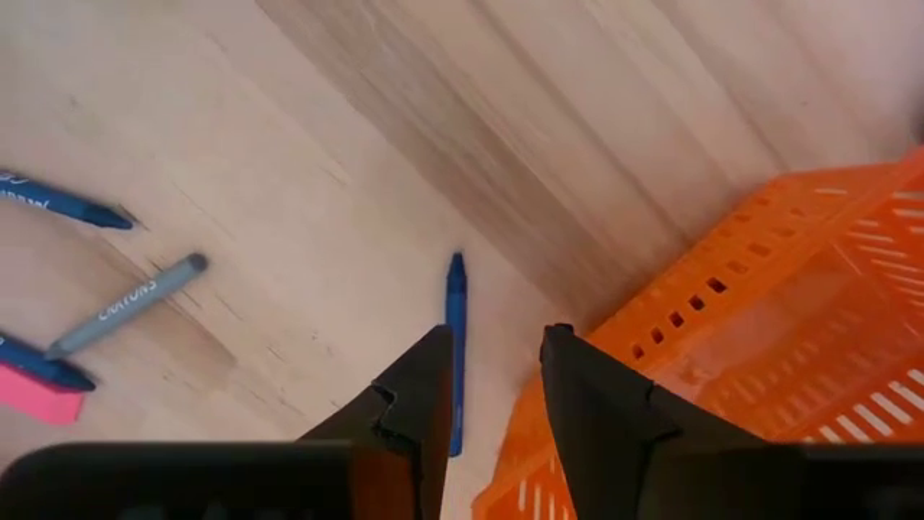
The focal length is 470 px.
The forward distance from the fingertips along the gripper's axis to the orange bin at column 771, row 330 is 5.5 cm.
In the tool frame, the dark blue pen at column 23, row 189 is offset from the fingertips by 17.0 cm to the left, 2.1 cm up and 7.2 cm forward.
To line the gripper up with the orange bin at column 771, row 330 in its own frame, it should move 10.4 cm to the right and 2.7 cm down.
